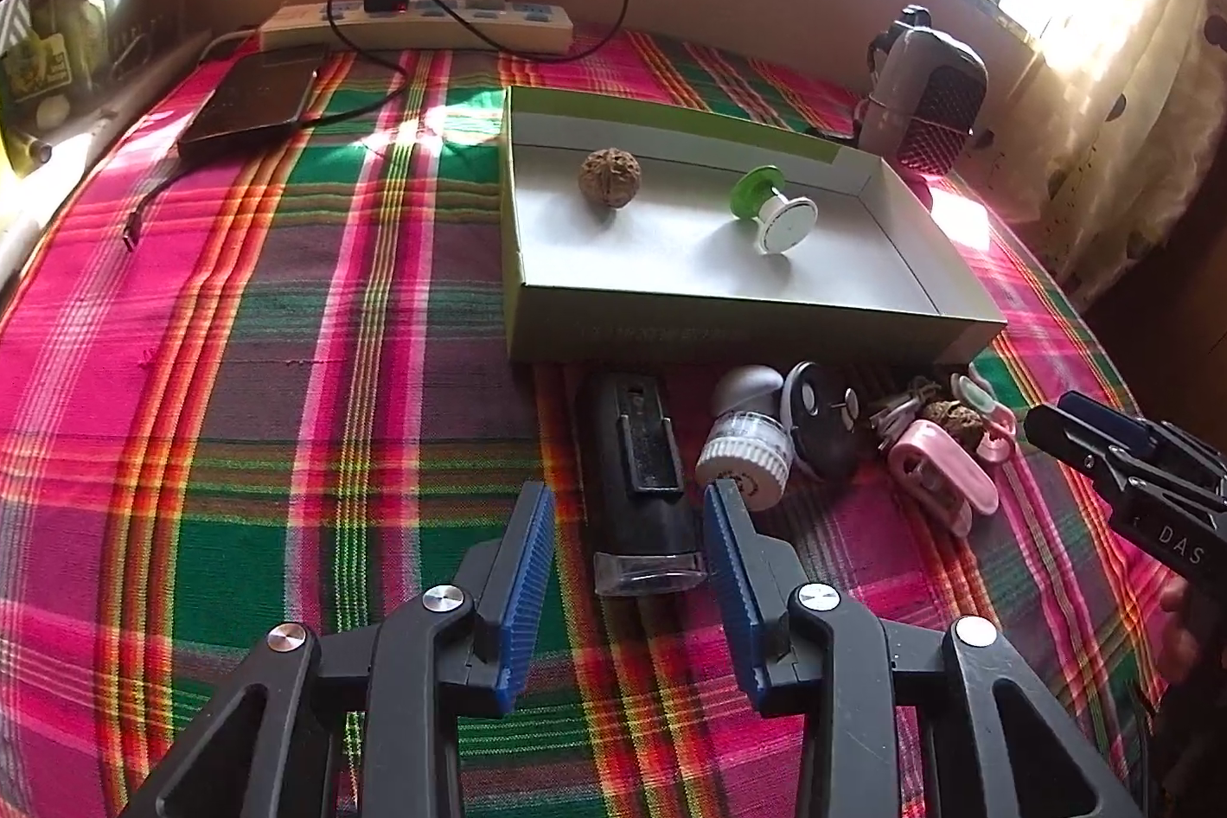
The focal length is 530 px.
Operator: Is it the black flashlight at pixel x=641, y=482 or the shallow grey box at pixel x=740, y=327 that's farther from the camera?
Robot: The shallow grey box.
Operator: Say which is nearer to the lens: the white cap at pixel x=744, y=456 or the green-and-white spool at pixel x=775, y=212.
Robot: The white cap.
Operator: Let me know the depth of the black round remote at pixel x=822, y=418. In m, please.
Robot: 0.167m.
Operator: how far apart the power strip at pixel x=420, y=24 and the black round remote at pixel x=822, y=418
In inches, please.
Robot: 15.1in.
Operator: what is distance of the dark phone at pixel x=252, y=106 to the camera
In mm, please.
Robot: 222mm.
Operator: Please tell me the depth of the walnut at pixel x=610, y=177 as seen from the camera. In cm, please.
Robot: 22.5cm.
